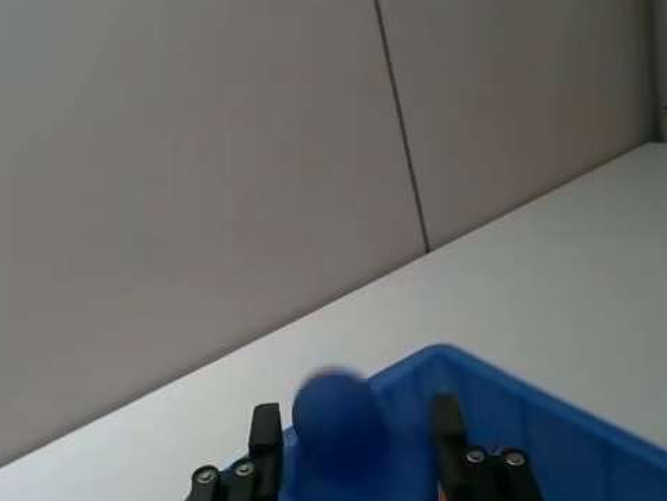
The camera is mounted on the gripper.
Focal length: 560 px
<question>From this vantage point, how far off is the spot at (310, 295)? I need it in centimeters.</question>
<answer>Roughly 57.6 cm.</answer>
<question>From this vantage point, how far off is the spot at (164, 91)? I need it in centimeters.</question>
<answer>Roughly 45.9 cm.</answer>
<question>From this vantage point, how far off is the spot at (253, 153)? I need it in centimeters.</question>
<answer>Roughly 51.1 cm.</answer>
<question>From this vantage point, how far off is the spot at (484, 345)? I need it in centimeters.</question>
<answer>Roughly 45.1 cm.</answer>
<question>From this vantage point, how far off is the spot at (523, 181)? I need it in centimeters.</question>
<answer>Roughly 70.0 cm.</answer>
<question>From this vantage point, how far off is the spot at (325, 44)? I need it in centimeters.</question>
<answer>Roughly 52.6 cm.</answer>
